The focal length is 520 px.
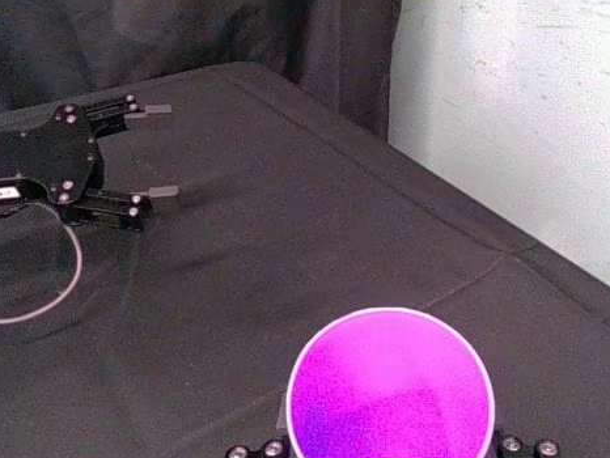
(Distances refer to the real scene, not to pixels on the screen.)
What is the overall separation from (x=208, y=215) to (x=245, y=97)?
0.897 feet

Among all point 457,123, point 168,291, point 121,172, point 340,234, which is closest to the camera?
point 168,291

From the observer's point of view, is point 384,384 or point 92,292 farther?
point 92,292

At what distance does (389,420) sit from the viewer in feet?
0.617

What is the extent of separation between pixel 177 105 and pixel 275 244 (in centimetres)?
34.0

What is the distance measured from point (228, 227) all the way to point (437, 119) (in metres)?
0.560

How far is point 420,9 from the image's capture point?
85.7 cm

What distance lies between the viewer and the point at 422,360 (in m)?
0.172

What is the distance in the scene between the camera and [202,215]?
0.503 meters

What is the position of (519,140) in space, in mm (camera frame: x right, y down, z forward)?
(322, -133, 753)

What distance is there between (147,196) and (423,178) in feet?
0.946

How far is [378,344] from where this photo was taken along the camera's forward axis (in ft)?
0.571

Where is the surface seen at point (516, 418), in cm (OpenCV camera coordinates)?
(12.9, 11.6, 30.0)

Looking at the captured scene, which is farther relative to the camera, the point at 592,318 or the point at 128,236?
the point at 128,236

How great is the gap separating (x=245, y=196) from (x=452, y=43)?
0.492 metres

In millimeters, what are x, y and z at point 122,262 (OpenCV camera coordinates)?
(-155, 29, 455)

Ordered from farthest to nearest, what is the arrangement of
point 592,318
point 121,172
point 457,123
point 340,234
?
point 457,123 → point 121,172 → point 340,234 → point 592,318

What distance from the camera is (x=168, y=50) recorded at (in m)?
0.781

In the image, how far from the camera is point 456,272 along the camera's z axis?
1.340 feet

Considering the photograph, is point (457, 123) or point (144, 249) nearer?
point (144, 249)

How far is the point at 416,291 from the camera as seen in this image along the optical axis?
1.300 feet

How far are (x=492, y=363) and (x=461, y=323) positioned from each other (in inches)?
1.55

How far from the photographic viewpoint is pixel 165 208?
1.155 feet
